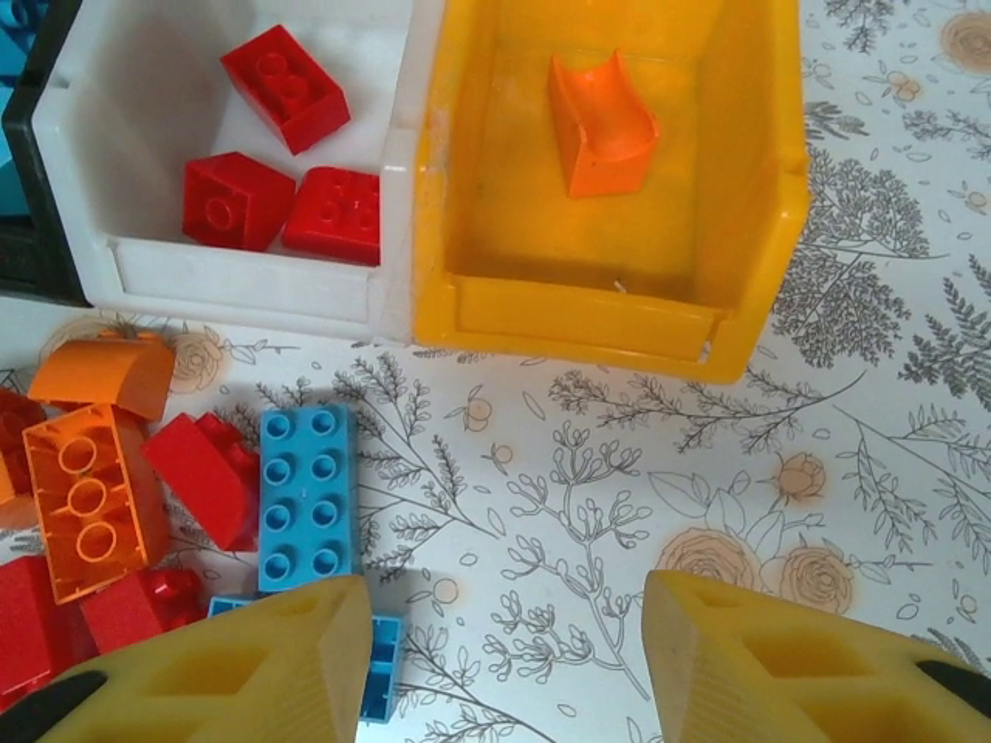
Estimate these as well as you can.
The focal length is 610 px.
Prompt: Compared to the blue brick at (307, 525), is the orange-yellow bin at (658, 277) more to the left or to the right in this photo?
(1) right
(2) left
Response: (1)

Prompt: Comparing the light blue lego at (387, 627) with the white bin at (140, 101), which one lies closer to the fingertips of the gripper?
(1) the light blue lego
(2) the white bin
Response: (1)

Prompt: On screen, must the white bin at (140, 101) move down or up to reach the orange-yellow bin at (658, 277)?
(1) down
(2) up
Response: (1)

